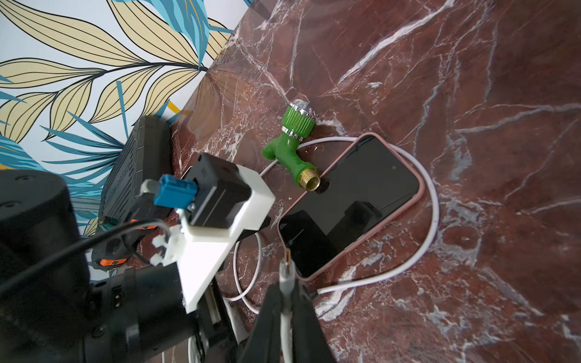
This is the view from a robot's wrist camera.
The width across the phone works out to 7 cm.
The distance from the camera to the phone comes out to 19 cm.
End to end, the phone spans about 15 cm.
